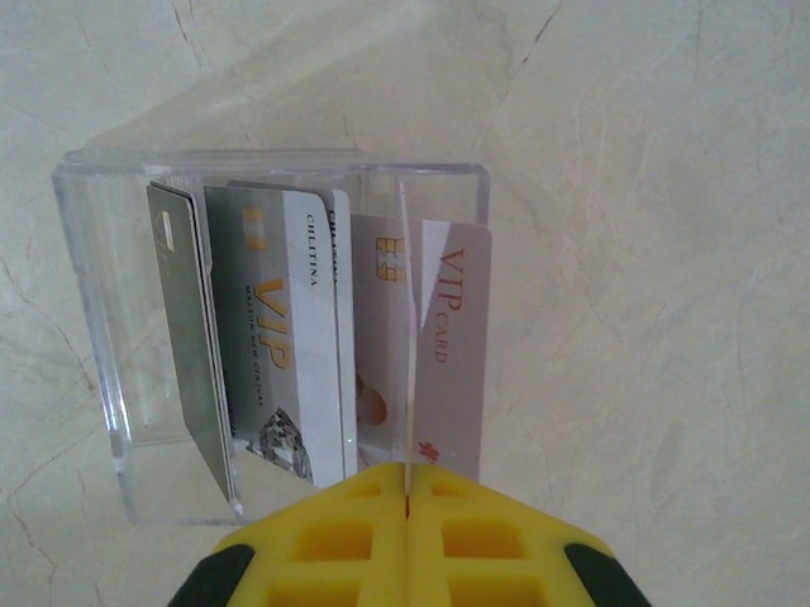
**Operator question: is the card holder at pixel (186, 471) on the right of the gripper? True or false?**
false

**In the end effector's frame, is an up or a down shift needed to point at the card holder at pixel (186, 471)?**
down

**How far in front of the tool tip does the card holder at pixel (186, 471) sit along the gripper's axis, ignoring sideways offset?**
7.7 centimeters

